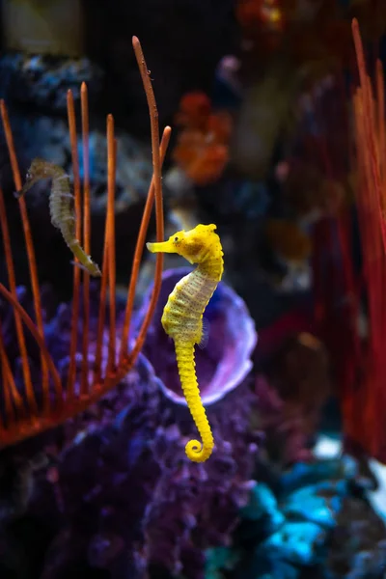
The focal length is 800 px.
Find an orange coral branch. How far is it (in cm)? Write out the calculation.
Location: (158, 193)
Opposite edges: (135, 37), (135, 358)
Span in pixels = 358 - 37 = 321 px
True span ≈ 16.5 cm
Distance = focal length * true span / span in pixels = 800 * 16.5 / 321 = 41.1 cm
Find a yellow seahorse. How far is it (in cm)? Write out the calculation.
Location: (191, 318)
Opposite edges: (191, 230), (195, 461)
Span in pixels = sqrt((195 - 191)^2 + (461 - 230)^2) = 231 px
True span ≈ 11.2 cm
Distance = focal length * true span / span in pixels = 800 * 11.2 / 231 = 38.8 cm
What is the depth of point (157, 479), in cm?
58.3
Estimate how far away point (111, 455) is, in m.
0.602
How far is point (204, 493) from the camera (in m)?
0.612
